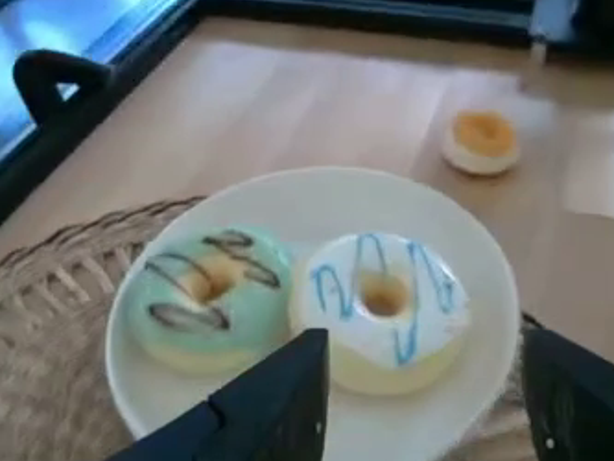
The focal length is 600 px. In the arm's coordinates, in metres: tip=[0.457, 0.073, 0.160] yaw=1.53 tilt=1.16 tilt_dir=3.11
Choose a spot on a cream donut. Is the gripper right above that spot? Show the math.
Cream donut: at (382, 297)
Spot straight below the gripper: below the image
Offset right in the image ≈ -0.010 m
Offset up in the image ≈ 0.119 m
Image right, in the arm's axes = (cos(yaw), sin(yaw)) = (cos(1.53), sin(1.53)) = (0.041, 0.999)
Image up, in the arm's axes = (-sin(yaw), cos(yaw)) = (-0.999, 0.041)
Move = offset right · image right + offset up · image up = -0.010 · (0.041, 0.999) + 0.119 · (-0.999, 0.041) = (-0.119, -0.005) m
Goal = tip + move = (0.457, 0.073) + (-0.119, -0.005) = (0.338, 0.068) m
Length of the move = √((-0.119)² + (-0.005)²) = 0.119 m
Lined up (within 0.02 m)? 0.119 ≥ 0.02, so no
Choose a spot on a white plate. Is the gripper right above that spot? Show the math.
White plate: at (373, 432)
Spot straight below the gripper: below the image
Offset right in the image ≈ -0.015 m
Offset up in the image ≈ 0.068 m
Image right, in the arm's axes = (cos(yaw), sin(yaw)) = (cos(1.53), sin(1.53)) = (0.041, 0.999)
Image up, in the arm's axes = (-sin(yaw), cos(yaw)) = (-0.999, 0.041)
Move = offset right · image right + offset up · image up = -0.015 · (0.041, 0.999) + 0.068 · (-0.999, 0.041) = (-0.069, -0.012) m
Goal = tip + move = (0.457, 0.073) + (-0.069, -0.012) = (0.388, 0.061) m
Length of the move = √((-0.069)² + (-0.012)²) = 0.070 m
Lined up (within 0.02 m)? 0.070 ≥ 0.02, so no
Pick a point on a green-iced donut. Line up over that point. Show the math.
Green-iced donut: at (201, 292)
Spot straight below the gripper: below the image
Offset right in the image ≈ -0.097 m
Offset up in the image ≈ 0.132 m
Image right, in the arm's axes = (cos(yaw), sin(yaw)) = (cos(1.53), sin(1.53)) = (0.041, 0.999)
Image up, in the arm's axes = (-sin(yaw), cos(yaw)) = (-0.999, 0.041)
Move = offset right · image right + offset up · image up = -0.097 · (0.041, 0.999) + 0.132 · (-0.999, 0.041) = (-0.136, -0.091) m
Goal = tip + move = (0.457, 0.073) + (-0.136, -0.091) = (0.321, -0.018) m
Length of the move = √((-0.136)² + (-0.091)²) = 0.164 m
Lined up already (within 0.02 m)? 0.164 ≥ 0.02, so no
